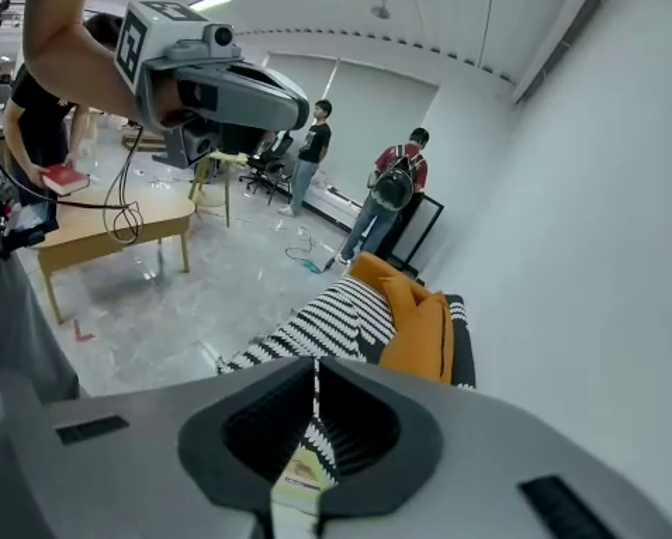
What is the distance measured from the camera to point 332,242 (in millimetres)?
2622

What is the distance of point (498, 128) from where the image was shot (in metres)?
1.930

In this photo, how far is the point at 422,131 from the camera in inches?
67.23

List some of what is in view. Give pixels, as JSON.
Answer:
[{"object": "book", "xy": [302, 473]}]

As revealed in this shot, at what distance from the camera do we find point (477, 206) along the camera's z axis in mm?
2143

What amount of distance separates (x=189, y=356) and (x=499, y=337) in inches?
52.48

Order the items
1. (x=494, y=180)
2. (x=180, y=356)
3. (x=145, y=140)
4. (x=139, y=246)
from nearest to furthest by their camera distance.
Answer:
(x=180, y=356) → (x=139, y=246) → (x=494, y=180) → (x=145, y=140)

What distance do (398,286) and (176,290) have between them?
131.6 cm

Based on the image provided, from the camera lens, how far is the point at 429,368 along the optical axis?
1.515ft

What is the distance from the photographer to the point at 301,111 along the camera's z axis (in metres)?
0.131

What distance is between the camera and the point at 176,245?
136.2cm

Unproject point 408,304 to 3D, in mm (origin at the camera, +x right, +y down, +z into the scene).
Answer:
(388, 190, 1112)

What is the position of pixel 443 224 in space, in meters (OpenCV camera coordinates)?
(1.371, -0.556, 2.525)

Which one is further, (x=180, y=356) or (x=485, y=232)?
(x=485, y=232)

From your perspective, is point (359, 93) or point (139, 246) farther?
point (359, 93)

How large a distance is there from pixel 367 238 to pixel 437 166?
140.2 cm

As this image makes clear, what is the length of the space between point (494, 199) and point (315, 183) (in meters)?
2.505

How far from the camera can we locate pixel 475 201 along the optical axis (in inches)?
89.92
